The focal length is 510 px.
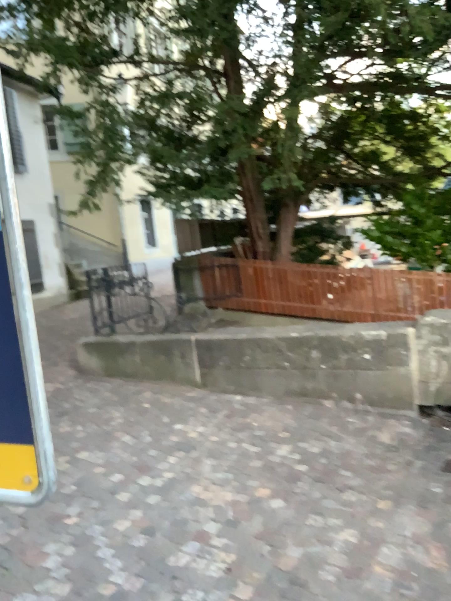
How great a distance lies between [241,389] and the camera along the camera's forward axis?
497 cm

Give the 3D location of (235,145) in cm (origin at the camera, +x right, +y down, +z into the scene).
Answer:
(10, -137, 467)

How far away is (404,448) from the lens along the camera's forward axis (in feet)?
11.9

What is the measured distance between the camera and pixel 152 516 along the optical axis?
9.61 ft

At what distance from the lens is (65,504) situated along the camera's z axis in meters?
3.20

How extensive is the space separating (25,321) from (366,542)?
7.40 feet

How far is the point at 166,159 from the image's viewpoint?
4.82 meters

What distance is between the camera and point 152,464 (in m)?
3.63

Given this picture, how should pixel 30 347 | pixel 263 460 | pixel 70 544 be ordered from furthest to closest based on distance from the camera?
pixel 263 460 → pixel 70 544 → pixel 30 347

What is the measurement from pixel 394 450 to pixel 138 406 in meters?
2.44

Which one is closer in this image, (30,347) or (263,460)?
(30,347)

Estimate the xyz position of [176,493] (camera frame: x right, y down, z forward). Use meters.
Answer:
(-0.30, 1.25, 3.19)

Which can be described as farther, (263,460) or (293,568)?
(263,460)

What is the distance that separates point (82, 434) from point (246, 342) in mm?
1702

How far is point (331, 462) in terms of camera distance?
3.47m

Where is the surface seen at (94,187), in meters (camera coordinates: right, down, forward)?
(-1.21, -0.99, 4.71)

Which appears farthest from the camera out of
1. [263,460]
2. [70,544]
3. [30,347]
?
[263,460]

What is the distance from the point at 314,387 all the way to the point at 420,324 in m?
1.09

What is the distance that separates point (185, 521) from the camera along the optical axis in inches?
112

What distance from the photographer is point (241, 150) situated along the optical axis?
466 cm

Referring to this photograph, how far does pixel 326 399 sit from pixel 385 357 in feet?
2.22

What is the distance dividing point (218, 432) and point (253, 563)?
1.77m
